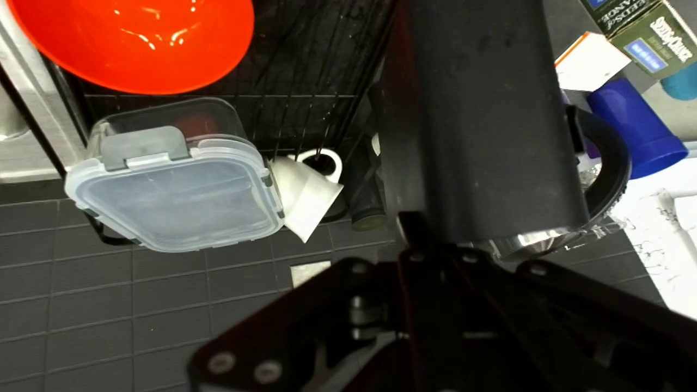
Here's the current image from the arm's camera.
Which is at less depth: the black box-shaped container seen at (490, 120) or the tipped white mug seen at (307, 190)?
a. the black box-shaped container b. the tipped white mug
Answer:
a.
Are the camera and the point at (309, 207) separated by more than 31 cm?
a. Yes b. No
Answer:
a.
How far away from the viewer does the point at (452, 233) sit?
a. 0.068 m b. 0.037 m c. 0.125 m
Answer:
c.
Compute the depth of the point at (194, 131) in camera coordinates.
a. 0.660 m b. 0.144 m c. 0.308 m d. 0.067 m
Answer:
c.
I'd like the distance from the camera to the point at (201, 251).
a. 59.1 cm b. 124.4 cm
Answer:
a.
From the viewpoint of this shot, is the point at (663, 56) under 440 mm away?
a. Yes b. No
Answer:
a.
